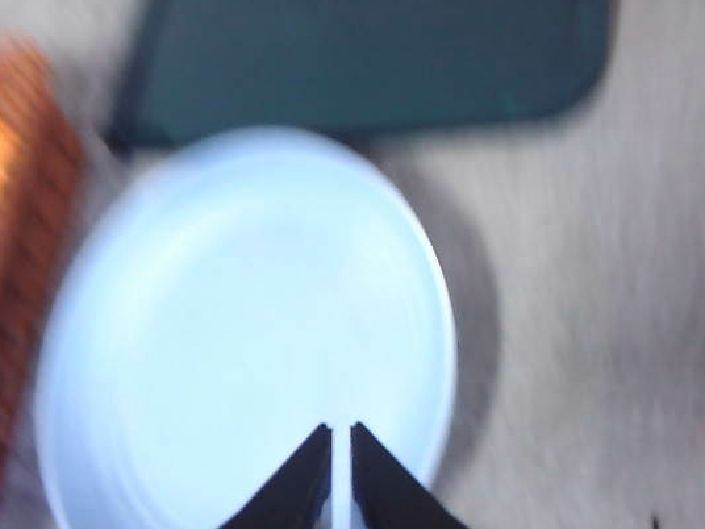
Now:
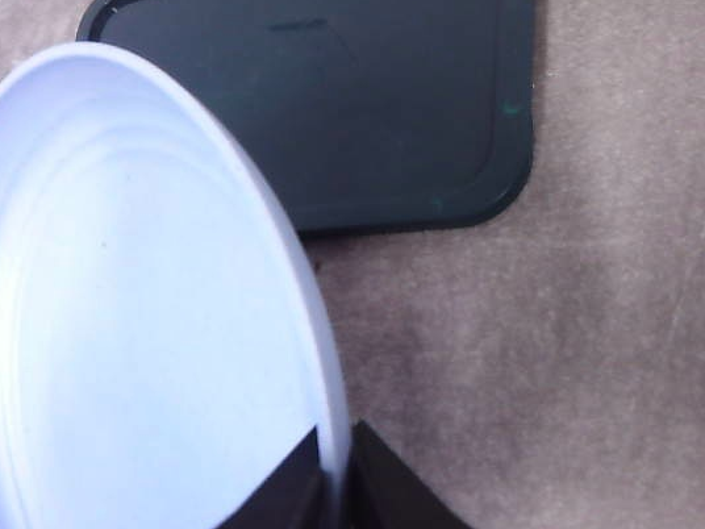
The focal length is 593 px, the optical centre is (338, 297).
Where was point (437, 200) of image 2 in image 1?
[509, 108]
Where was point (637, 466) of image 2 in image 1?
[687, 348]
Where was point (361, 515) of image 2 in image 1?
on the gripper
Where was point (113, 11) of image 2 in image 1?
out of view
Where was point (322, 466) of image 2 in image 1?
on the gripper
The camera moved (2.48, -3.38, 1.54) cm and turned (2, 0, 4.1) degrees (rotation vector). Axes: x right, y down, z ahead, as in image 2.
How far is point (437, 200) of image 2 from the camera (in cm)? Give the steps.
In image 1: (509, 108)
Lens distortion: small
With the camera's turn undone = (509, 108) rotated by (-2, 0, -4.1) degrees = (494, 119)
Disparity in y = 119 - 200 = -81 px
Pixels from centre = 119 - 297 = -178 px
Depth = (focal length · move down - pixels from centre · move ahead) / disparity = (593 · (-3.38) - (-178) · 1.54) / (-81) = (-2004.34 - (-274.12)) / (-81) = -1730.22 / (-81) = 21.4 cm
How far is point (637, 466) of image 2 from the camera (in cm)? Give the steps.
In image 1: (687, 348)
Lens distortion: small
With the camera's turn undone = (687, 348) rotated by (-2, 0, -4.1) degrees = (692, 344)
Disparity in y = 344 - 466 = -122 px
Pixels from centre = 344 - 297 = 47 px
Depth = (focal length · move down - pixels from centre · move ahead) / disparity = (593 · (-3.38) - 47 · 1.54) / (-122) = (-2004.34 - 72.38) / (-122) = -2076.72 / (-122) = 17.0 cm
